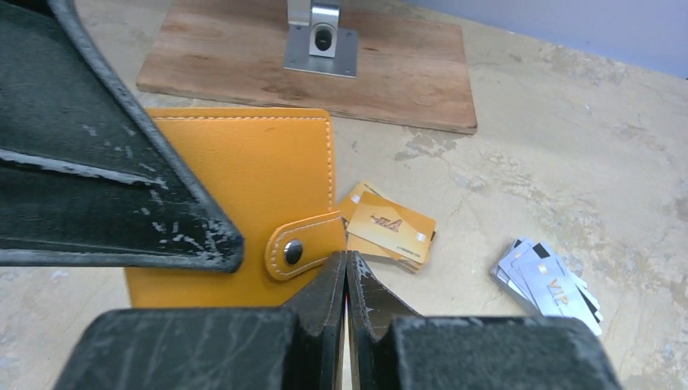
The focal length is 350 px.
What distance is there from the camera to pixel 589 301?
1.192 ft

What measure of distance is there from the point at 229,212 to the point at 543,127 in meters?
0.520

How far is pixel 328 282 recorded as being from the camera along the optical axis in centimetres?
10.2

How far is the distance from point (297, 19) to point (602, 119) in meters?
0.478

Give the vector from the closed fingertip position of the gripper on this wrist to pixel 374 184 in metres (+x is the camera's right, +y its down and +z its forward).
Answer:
(0.029, -0.043, 0.248)

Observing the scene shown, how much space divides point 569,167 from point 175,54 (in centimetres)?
55.1

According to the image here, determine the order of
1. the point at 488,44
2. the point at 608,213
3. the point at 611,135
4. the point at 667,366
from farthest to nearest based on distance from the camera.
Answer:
the point at 488,44, the point at 611,135, the point at 608,213, the point at 667,366

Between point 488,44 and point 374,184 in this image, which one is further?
point 488,44

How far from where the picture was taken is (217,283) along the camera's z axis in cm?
11.6

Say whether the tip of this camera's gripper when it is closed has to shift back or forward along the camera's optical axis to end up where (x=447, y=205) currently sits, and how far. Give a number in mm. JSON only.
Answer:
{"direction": "forward", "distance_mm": 274}

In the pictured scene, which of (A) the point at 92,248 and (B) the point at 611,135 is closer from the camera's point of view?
(A) the point at 92,248

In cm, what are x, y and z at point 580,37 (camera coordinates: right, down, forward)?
(40.4, -28.4, 61.2)

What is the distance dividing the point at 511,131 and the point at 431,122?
0.125m

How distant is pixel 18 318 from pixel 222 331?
396 mm

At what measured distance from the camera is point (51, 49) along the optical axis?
3.39 inches

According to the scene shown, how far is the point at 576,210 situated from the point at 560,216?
29 millimetres

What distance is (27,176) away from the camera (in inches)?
3.35

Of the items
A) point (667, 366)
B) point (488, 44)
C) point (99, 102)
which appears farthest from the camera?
point (488, 44)

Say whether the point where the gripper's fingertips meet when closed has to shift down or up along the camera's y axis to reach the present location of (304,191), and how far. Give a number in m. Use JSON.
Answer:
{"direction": "up", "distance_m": 0.029}

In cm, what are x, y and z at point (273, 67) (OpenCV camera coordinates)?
(-10.4, -17.8, 47.1)

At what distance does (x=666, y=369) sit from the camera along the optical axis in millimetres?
365

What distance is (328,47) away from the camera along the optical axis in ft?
1.498

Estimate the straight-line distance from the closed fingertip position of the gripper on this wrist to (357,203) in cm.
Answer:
23.4

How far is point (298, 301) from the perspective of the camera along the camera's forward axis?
8.9 cm

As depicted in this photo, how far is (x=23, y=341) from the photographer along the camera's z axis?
294mm

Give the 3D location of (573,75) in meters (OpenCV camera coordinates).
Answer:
(0.371, -0.206, 0.580)

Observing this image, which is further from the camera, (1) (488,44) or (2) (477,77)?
(1) (488,44)
